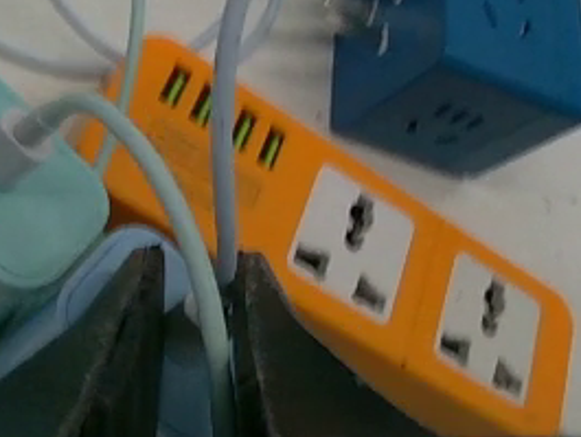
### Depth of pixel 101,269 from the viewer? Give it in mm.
around 157 mm

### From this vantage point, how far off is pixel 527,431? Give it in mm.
around 247 mm

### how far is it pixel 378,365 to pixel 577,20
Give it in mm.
around 128 mm

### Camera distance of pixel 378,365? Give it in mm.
around 233 mm

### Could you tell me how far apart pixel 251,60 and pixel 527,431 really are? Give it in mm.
around 138 mm

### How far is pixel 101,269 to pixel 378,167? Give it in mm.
around 149 mm

